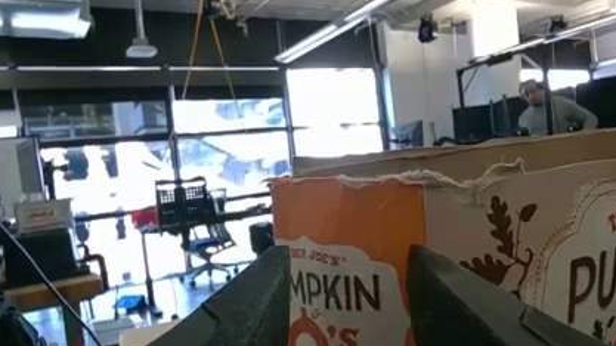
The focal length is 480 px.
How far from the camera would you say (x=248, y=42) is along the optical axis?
479.7cm

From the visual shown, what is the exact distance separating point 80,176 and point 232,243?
5.223 feet

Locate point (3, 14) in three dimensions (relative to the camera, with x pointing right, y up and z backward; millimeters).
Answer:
(-2276, 1186, -3637)

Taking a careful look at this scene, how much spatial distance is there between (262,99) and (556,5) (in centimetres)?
307.6

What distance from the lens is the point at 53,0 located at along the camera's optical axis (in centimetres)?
364.9

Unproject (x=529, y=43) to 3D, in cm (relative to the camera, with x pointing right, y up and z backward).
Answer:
(219.4, 127.6, -477.3)

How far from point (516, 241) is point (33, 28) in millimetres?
4488

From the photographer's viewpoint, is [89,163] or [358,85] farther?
[358,85]

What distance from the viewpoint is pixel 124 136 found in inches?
170.29

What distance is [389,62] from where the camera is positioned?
16.188ft

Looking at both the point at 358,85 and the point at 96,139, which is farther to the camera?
the point at 358,85

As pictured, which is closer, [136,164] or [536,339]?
[536,339]

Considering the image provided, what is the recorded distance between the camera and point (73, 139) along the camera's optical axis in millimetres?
4186

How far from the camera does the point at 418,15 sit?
491.2 centimetres

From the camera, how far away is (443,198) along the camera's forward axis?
0.109 meters

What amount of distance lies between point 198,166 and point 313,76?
148.3cm

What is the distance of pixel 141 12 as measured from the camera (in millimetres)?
4166
